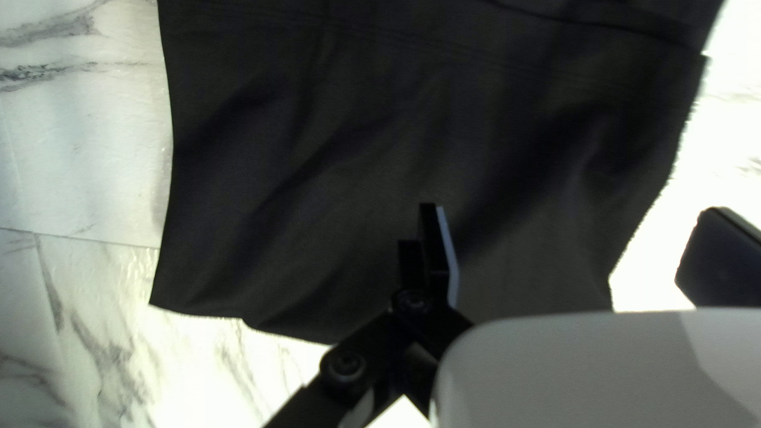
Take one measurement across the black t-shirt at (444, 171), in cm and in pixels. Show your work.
True size: about 25.3 cm
Edges: (173, 171), (669, 171)
Size in pixels = 669 - 173 = 496 px
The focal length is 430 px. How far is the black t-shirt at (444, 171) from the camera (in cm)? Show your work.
Distance from the camera = focal length * true size / size in pixels = 430 * 25.3 / 496 = 21.9 cm
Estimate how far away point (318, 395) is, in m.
0.093
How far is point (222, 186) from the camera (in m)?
0.233
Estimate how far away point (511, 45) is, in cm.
19.4
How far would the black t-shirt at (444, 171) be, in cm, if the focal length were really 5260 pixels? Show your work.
Distance from the camera = focal length * true size / size in pixels = 5260 * 25.3 / 496 = 268.3 cm
